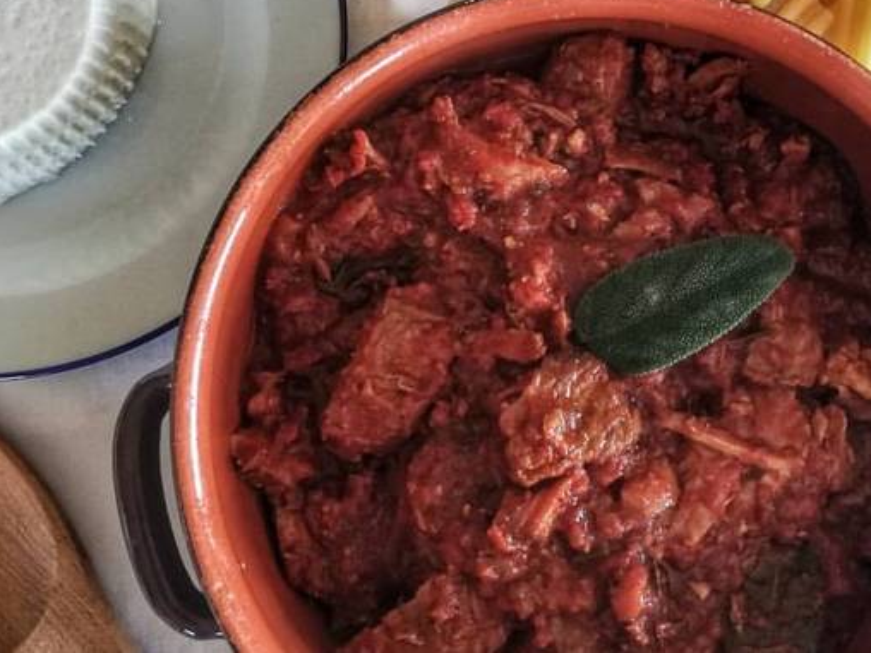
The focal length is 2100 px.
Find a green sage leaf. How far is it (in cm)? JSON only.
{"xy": [678, 300], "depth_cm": 58.1}
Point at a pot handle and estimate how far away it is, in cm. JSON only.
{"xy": [155, 513], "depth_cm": 65.8}
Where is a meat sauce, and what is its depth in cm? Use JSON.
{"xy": [530, 425], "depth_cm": 57.6}
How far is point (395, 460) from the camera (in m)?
0.600
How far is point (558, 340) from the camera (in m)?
0.586
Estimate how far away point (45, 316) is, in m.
0.711
